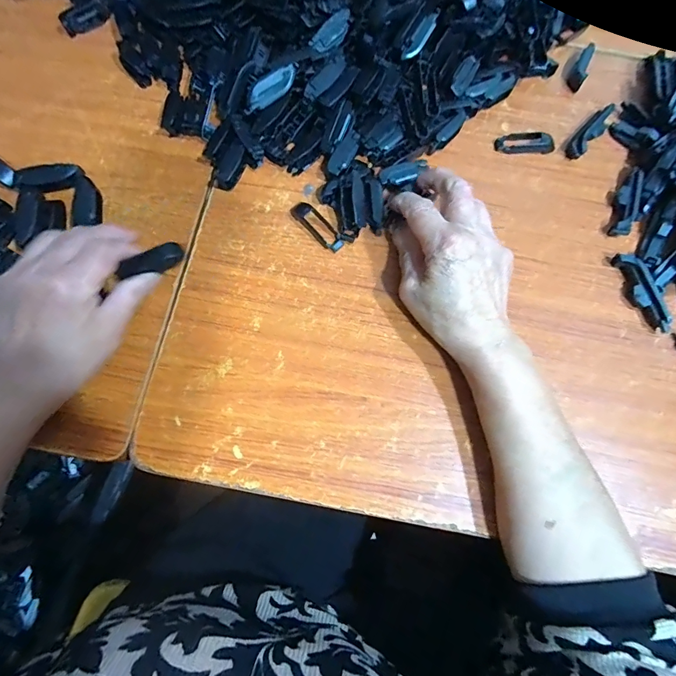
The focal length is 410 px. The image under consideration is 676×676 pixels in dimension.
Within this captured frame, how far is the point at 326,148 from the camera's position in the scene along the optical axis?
14.88 inches

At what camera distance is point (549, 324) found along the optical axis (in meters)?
0.354

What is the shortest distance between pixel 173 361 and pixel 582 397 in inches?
13.24

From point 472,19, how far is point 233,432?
0.448 meters

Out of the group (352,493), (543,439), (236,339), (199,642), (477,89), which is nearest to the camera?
(199,642)

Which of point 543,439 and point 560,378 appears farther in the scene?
point 560,378

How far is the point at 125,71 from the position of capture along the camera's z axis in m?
0.419

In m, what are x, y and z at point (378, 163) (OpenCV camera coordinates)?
(0.038, -0.163, 0.383)

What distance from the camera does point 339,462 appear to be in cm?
31.5

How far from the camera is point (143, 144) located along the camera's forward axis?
393 millimetres

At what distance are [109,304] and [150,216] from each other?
104mm

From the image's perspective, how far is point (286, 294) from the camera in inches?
13.85

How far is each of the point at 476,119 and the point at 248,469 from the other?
39.5cm

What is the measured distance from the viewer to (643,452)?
329 mm

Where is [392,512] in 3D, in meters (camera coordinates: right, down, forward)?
(0.041, 0.131, 0.308)

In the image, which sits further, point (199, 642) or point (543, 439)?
point (543, 439)

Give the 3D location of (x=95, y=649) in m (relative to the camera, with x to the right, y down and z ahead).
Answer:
(-0.142, 0.183, 0.240)

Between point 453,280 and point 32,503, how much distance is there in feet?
2.618

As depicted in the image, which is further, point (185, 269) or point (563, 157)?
point (563, 157)

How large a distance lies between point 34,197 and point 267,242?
205 mm

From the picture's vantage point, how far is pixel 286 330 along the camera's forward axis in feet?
1.123

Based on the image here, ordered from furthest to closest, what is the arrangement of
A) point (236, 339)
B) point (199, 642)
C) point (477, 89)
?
point (477, 89)
point (236, 339)
point (199, 642)

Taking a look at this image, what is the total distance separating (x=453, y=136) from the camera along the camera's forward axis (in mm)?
402
